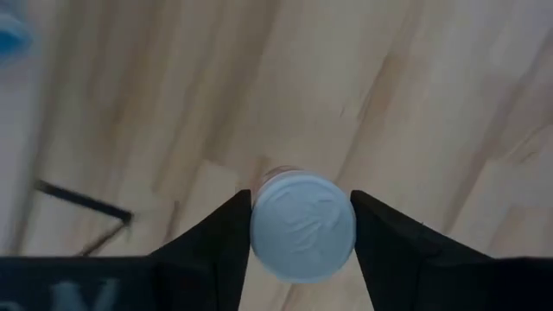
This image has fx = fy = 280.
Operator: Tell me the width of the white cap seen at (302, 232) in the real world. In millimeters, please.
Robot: 35 mm.
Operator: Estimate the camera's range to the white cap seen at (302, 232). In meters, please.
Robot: 0.092 m.
